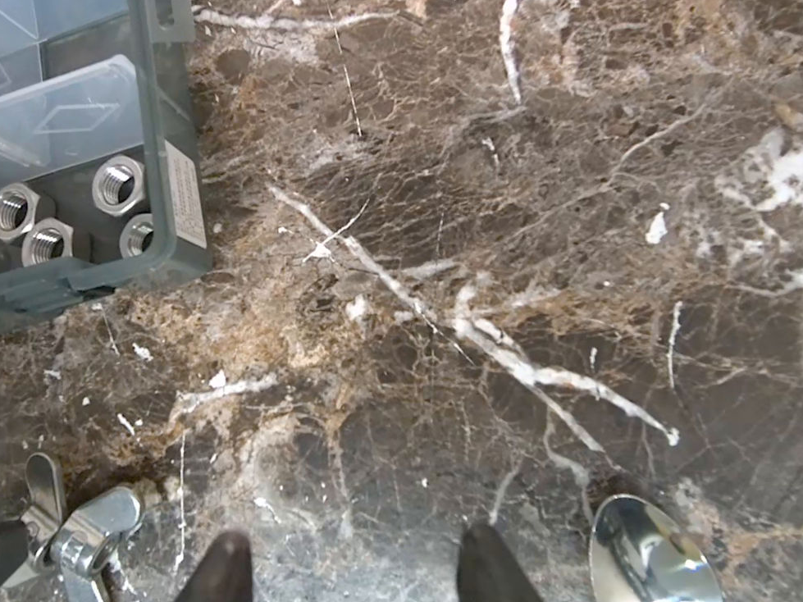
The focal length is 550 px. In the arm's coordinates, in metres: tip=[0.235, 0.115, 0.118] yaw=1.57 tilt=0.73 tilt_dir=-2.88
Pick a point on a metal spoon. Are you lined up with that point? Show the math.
Metal spoon: pixel (655, 584)
Where the gripper would land if it went straight down: (420, 466)
Gap right in the picture ≈ 0.070 m
Gap up in the picture ≈ -0.028 m
Picture right, in the arm's axes = (cos(yaw), sin(yaw)) = (cos(1.57), sin(1.57)) = (0.001, 1.000)
Picture up, in the arm's axes = (-sin(yaw), cos(yaw)) = (-1.000, 0.001)
Move = gap right × picture right + gap up × picture up = 0.070 × (0.001, 1.000) + (-0.028) × (-1.000, 0.001) = (0.028, 0.070) m
New position = tip + move = (0.235, 0.115) + (0.028, 0.070) = (0.263, 0.185) m
Length of the move = √(0.028² + 0.070²) = 0.075 m
Lined up (within 0.02 m)? 0.075 ≥ 0.02, so no
